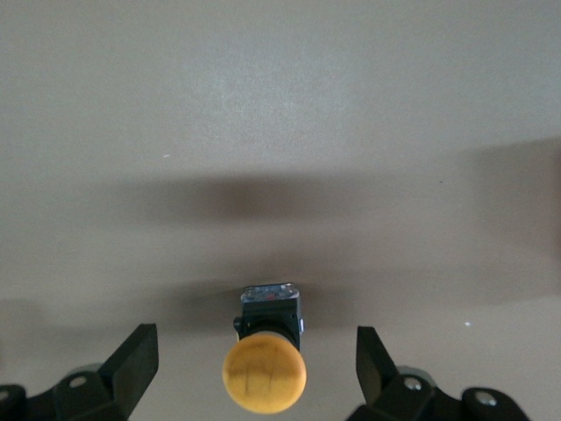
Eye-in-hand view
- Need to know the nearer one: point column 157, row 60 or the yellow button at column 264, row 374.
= yellow button at column 264, row 374
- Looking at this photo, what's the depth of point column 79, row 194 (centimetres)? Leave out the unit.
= 21.4
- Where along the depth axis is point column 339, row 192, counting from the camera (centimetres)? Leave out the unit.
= 22.3
